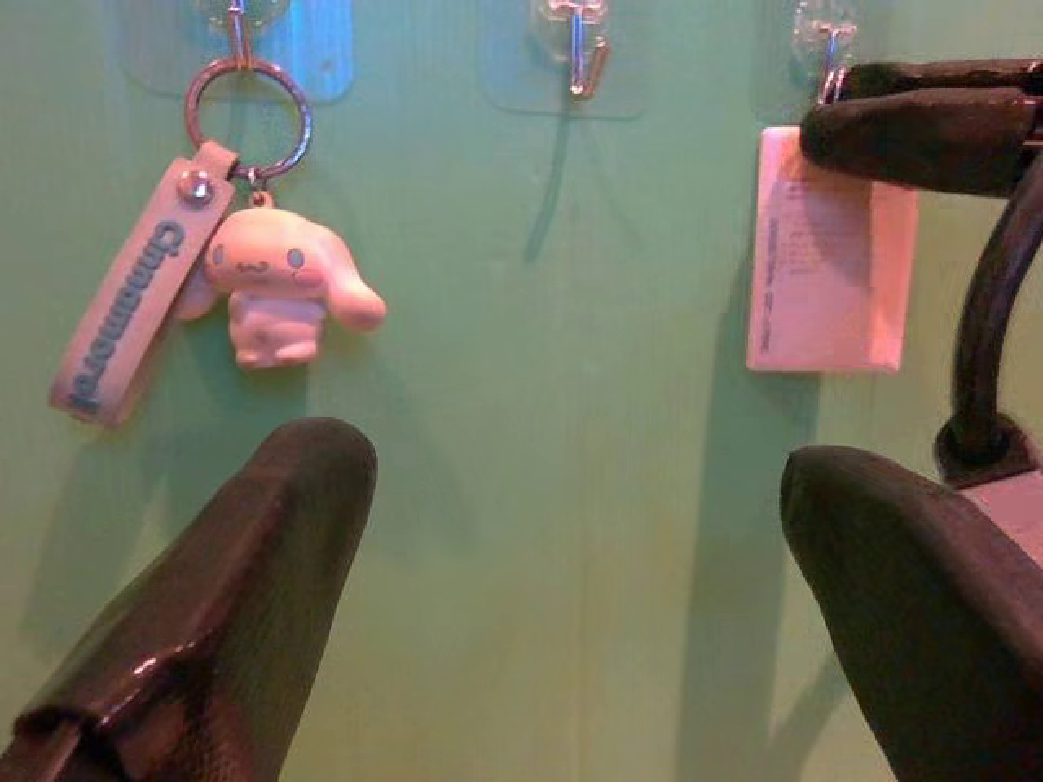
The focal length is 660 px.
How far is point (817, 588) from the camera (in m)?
0.094
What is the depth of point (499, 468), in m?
0.204
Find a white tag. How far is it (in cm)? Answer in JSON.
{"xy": [835, 251], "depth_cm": 22.5}
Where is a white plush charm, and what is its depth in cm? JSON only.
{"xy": [284, 269], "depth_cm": 15.1}
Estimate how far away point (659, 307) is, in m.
0.211
